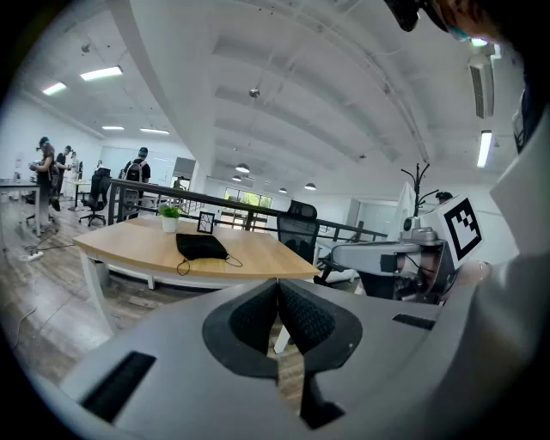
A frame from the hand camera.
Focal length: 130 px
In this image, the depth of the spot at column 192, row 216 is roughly 3.8 feet.
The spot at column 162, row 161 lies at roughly 12.5 feet from the camera.
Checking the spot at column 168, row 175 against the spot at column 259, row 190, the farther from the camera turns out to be the spot at column 259, row 190.
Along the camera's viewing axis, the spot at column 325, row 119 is 9.3 feet out.
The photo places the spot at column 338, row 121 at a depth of 9.1 feet.
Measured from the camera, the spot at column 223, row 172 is 19.7 feet away.
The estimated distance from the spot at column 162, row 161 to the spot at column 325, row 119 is 18.7 feet.
